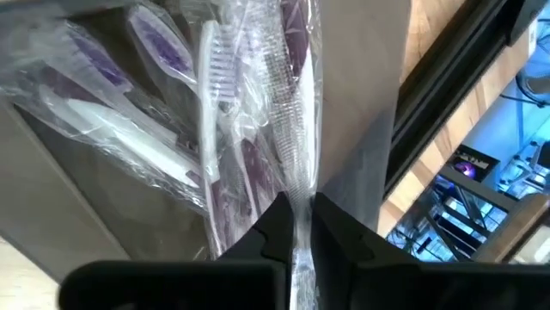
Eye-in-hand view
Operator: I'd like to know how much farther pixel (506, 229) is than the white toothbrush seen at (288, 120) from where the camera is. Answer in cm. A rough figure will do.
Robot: 104
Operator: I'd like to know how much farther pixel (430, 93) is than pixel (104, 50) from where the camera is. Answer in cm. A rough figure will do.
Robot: 13
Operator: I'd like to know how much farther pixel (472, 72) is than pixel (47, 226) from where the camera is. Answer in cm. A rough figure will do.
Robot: 12
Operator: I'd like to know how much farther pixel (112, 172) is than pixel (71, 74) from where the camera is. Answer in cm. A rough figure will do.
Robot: 3
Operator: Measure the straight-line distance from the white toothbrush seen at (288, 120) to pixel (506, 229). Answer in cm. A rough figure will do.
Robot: 144
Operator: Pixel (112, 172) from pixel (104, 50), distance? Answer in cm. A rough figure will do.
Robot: 6
